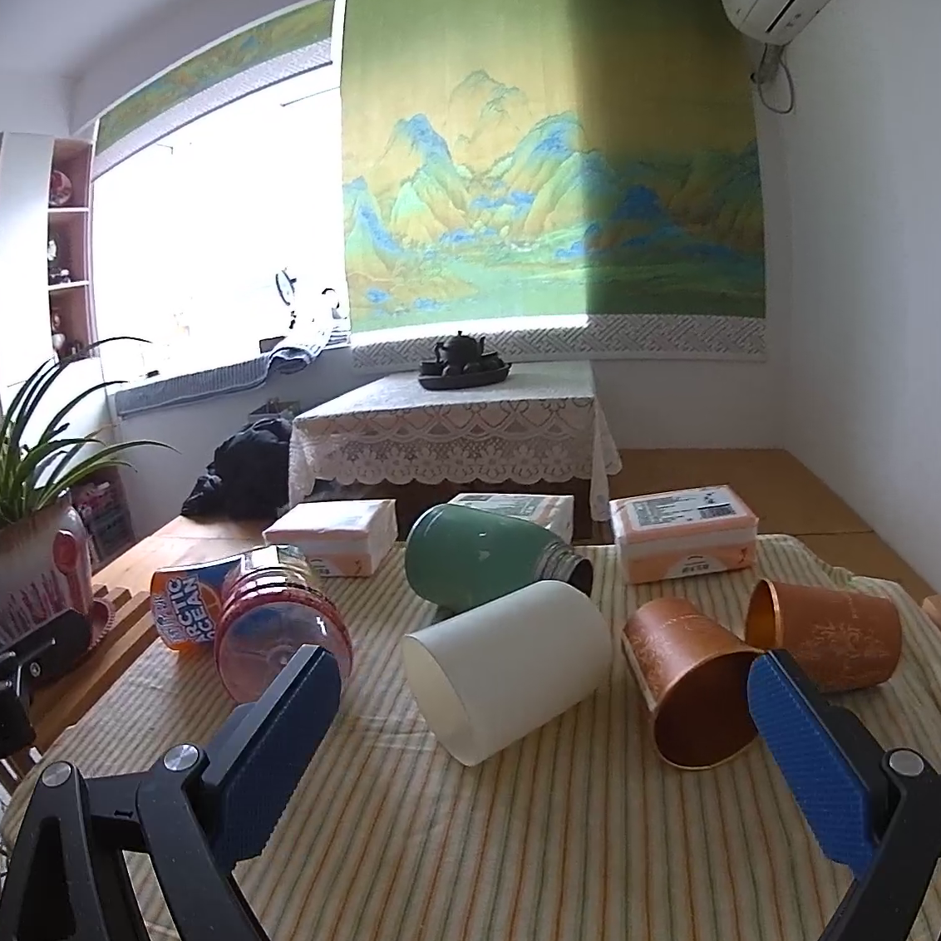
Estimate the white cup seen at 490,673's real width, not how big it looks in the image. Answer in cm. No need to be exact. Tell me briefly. Just about 7 cm.
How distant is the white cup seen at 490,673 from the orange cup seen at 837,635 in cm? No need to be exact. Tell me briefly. The distance is about 18 cm.
